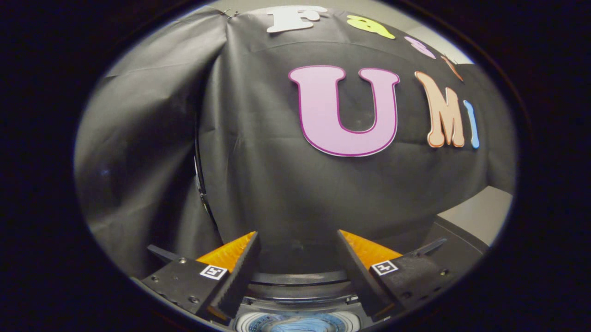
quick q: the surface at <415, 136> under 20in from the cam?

yes

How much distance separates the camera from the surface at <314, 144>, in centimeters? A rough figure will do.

About 38cm.

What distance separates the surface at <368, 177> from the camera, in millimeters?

Somewhere near 390mm.

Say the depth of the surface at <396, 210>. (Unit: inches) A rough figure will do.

16in.

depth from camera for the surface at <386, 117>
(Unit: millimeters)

About 338mm from the camera.

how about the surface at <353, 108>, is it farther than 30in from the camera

no

